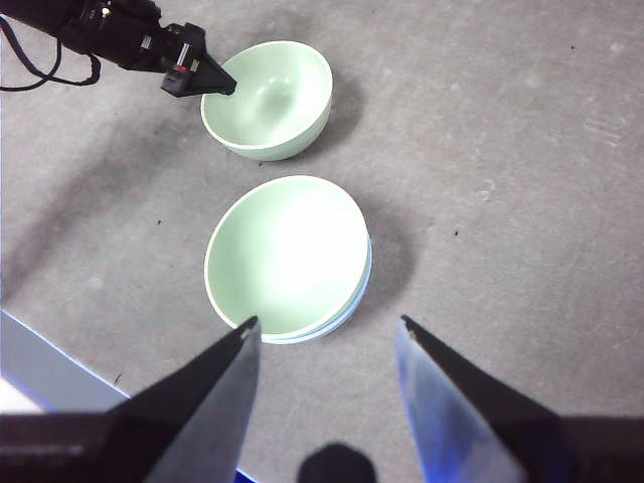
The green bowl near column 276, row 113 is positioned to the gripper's left.
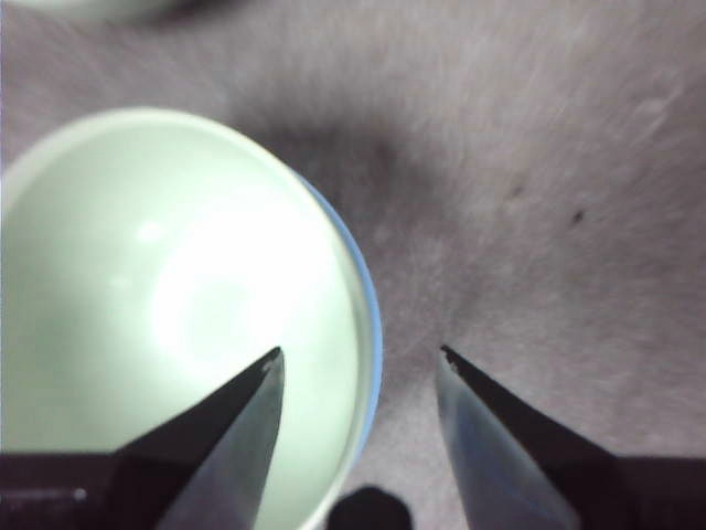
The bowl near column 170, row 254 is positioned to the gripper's left.
